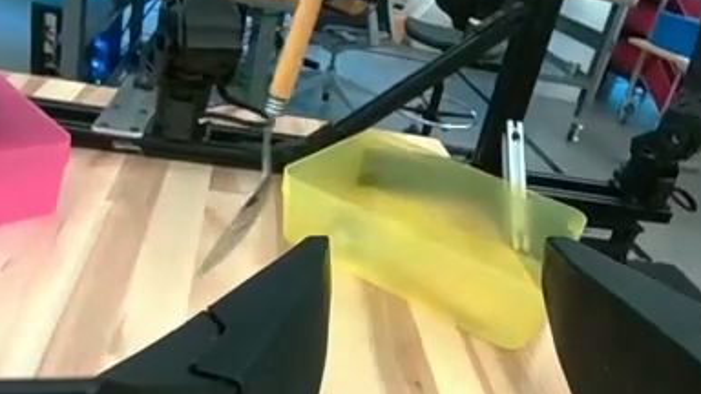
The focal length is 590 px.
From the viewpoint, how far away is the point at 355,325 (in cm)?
46.4

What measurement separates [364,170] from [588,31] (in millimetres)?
3716

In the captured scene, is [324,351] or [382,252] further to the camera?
[382,252]

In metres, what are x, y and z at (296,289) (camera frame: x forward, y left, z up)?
(0.084, 0.007, -0.013)

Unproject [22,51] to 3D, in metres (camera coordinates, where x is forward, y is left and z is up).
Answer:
(2.937, 1.603, 0.714)

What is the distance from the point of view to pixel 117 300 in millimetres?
435

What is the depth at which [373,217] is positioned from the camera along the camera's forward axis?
1.610ft

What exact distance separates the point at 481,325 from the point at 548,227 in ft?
0.551

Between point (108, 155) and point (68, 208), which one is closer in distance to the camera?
point (68, 208)

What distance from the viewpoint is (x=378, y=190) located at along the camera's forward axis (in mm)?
663

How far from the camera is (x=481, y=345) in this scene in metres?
0.472

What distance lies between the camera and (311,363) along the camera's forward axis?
89 millimetres

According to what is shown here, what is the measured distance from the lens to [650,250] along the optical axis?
2.728 metres

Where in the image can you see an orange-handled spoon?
(305, 0)

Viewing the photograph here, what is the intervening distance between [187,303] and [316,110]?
2753 millimetres

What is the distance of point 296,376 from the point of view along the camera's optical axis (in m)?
0.082

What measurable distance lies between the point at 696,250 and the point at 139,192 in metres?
2.979

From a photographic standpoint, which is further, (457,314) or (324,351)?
(457,314)
